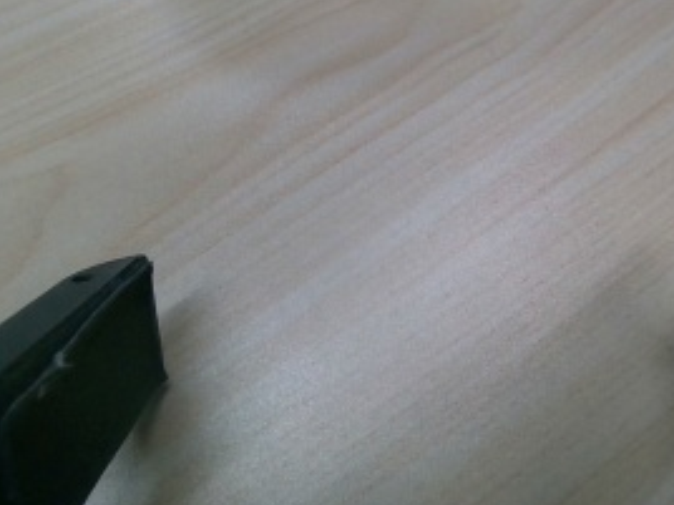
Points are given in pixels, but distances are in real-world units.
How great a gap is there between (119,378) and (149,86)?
7.6 cm

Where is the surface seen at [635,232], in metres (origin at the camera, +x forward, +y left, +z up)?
(0.104, -0.059, 0.004)

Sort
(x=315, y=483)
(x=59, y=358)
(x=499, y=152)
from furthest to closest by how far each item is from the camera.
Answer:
(x=499, y=152) > (x=315, y=483) > (x=59, y=358)

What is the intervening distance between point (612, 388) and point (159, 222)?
3.54 inches

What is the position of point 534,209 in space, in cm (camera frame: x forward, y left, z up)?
(10.8, -4.0, 0.9)

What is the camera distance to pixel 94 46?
131 mm

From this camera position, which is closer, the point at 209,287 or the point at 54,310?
the point at 54,310

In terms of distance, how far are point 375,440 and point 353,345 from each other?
0.055ft

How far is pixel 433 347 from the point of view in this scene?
9.7 cm

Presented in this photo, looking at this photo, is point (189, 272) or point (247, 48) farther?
point (247, 48)

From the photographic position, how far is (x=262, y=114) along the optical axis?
12.1cm

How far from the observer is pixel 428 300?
0.10 m

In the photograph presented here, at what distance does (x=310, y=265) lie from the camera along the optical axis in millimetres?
105

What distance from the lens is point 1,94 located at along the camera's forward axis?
0.13 meters

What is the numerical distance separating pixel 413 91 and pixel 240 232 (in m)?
0.05

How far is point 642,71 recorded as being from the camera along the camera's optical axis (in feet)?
0.40

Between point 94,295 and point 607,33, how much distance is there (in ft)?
0.41

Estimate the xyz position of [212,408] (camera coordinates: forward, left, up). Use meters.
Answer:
(0.095, 0.021, -0.027)

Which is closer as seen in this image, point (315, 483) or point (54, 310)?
point (54, 310)

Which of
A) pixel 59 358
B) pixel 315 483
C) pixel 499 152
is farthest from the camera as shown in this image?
pixel 499 152

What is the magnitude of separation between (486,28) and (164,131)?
7.9cm

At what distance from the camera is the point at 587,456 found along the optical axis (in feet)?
0.29

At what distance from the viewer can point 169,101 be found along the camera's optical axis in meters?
0.12
